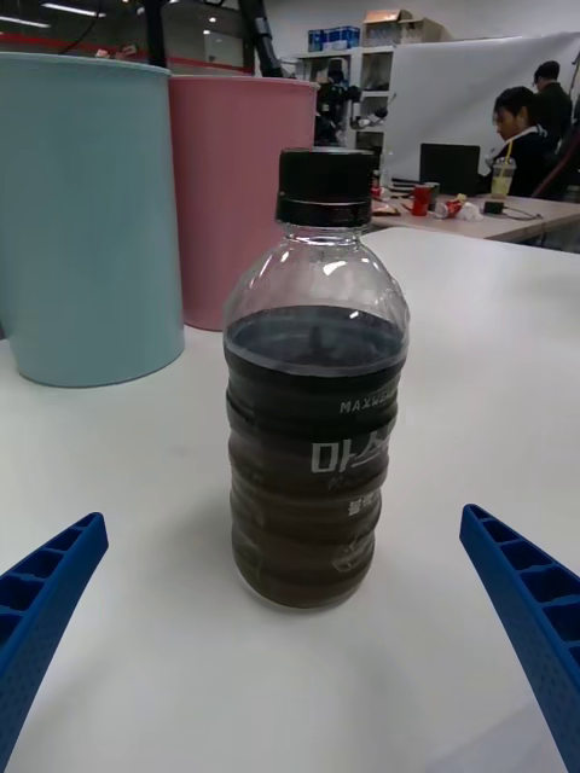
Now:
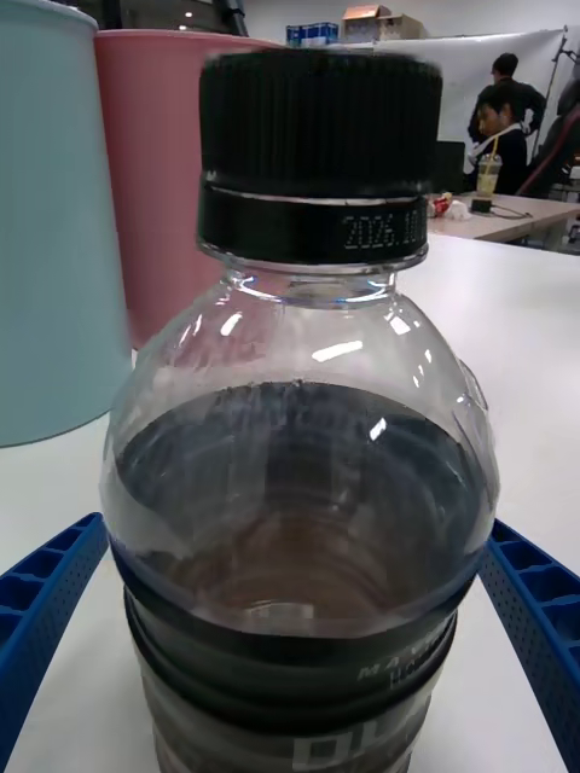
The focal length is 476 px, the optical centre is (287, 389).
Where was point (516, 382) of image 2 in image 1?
[495, 350]
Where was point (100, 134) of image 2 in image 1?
[175, 154]
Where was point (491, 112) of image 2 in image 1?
[508, 116]
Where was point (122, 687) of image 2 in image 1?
[204, 514]
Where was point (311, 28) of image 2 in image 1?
[332, 32]
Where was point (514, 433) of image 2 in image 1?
[486, 384]
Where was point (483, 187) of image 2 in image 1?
[498, 190]
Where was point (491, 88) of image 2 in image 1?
[509, 91]
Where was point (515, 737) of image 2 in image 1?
[454, 543]
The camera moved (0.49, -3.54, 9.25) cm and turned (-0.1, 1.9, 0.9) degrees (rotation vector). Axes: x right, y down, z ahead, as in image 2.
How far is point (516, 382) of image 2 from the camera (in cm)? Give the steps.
Match in image 1: (495, 350)
Lens distortion: small
Without the rotation = (495, 350) rotated by (0.1, -1.9, -0.9) degrees = (476, 347)
Disparity in x = 476 − 516 = -40 px
Pixels from centre = 476 − 287 = 189 px
Depth = (focal length × move right − pixels from centre × move ahead) / disparity = (476 × 0.49 − 189 × 9.25) / (-40) = (233.24 − 1748.25) / (-40) = -1515.01 / (-40) = 37.9 cm
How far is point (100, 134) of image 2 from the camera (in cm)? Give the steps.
Match in image 1: (175, 154)
Lens distortion: small
Without the rotation = (175, 154) rotated by (0.1, -1.9, -0.9) degrees = (154, 153)
Disparity in x = 154 − 100 = 54 px
Pixels from centre = 154 − 287 = -133 px
Depth = (focal length × move right − pixels from centre × move ahead) / disparity = (476 × 0.49 − (-133) × 9.25) / 54 = (233.24 − (-1230.25)) / 54 = 1463.49 / 54 = 27.1 cm
